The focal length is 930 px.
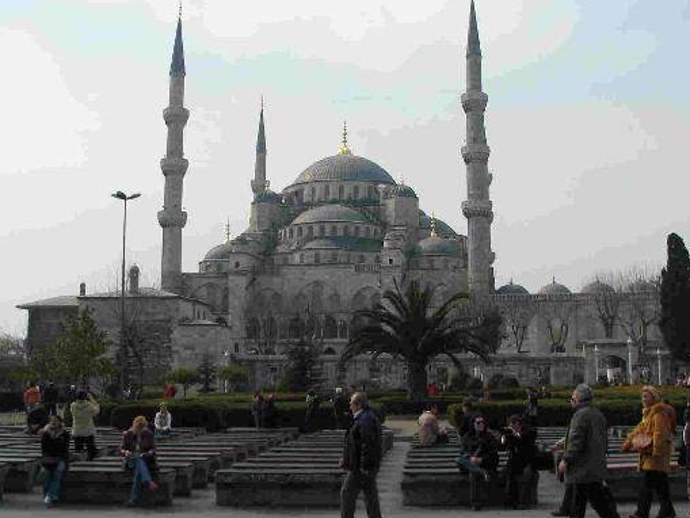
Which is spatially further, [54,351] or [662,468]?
[54,351]

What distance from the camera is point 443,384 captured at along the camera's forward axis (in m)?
45.1

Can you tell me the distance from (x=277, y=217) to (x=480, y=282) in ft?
75.1

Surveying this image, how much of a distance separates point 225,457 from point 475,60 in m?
45.9

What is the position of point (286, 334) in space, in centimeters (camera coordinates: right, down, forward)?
(-395, 509, 6331)

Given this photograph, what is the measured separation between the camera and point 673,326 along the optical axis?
4252cm

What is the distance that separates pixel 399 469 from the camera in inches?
515

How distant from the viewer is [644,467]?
7.84 meters

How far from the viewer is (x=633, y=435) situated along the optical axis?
7.91 meters

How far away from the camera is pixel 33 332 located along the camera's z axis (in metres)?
52.9

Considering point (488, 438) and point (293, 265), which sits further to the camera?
point (293, 265)

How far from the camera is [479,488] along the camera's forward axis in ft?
29.9

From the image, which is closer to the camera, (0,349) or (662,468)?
(662,468)

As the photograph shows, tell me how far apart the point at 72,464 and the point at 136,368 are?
31752mm

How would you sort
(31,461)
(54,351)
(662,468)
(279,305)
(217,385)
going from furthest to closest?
(279,305) > (217,385) > (54,351) > (31,461) > (662,468)

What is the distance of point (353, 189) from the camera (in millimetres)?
76407

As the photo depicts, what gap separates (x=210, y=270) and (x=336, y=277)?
11.3 meters

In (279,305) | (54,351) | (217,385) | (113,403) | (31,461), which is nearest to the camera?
(31,461)

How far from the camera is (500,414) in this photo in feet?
66.6

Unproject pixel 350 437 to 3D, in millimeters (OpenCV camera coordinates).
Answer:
(43, 1413, 7428)

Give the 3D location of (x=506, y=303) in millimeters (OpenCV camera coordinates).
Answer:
(10439, 2849, 60528)

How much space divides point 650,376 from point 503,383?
9.52m

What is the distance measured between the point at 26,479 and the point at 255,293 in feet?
181
